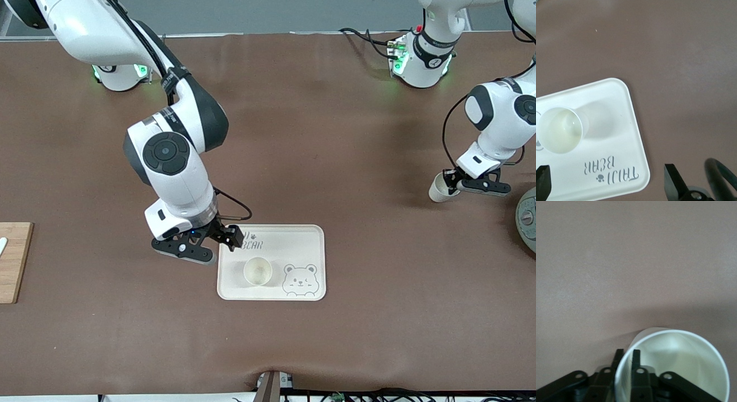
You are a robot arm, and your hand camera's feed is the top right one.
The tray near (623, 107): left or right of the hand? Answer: right
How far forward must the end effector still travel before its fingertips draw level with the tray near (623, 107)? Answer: 21.6 cm
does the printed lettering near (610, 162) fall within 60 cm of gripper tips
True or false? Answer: true
